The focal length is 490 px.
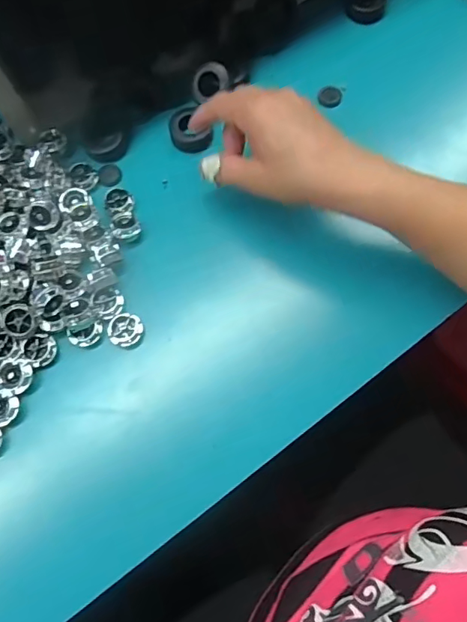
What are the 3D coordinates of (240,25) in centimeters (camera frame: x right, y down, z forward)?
(0.7, -26.4, 45.5)

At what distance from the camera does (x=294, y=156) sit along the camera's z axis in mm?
326

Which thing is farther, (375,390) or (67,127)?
(375,390)

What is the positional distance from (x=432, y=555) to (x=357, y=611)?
0.05 metres

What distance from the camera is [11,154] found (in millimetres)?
422

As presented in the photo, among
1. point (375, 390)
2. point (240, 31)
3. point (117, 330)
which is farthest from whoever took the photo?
point (375, 390)

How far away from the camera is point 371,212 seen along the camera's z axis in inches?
12.77

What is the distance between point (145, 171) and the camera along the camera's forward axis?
1.410 feet

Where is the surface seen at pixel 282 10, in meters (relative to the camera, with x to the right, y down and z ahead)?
(0.048, -0.292, 0.477)

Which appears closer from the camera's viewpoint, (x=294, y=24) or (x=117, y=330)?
(x=117, y=330)

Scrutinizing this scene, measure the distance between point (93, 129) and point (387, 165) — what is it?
0.27m

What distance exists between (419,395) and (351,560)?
0.845ft

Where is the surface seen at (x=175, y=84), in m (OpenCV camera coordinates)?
(-0.054, -0.212, 0.458)

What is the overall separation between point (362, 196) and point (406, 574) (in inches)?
8.68

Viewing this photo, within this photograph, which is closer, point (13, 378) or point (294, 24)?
point (13, 378)

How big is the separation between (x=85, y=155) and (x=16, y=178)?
0.06m

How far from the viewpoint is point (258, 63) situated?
0.47 m

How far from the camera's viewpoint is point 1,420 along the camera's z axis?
1.146ft

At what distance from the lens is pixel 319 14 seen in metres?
0.49

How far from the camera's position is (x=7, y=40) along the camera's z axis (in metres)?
0.45

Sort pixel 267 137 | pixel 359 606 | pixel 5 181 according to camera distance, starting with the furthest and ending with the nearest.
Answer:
pixel 5 181 > pixel 267 137 > pixel 359 606

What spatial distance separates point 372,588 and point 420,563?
33 millimetres

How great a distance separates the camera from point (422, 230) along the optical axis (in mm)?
316
